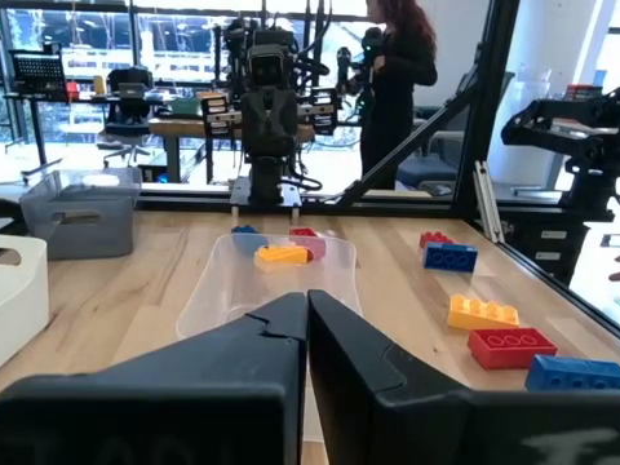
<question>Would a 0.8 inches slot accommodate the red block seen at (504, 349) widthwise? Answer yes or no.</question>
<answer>no</answer>
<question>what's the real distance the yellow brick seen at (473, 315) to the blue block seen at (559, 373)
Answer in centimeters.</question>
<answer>Just about 10.4 centimeters.</answer>
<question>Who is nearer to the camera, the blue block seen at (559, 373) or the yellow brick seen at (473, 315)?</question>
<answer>It's the blue block.</answer>
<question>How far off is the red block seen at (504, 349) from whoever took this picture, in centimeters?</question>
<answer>I'd estimate 37.3 centimeters.</answer>
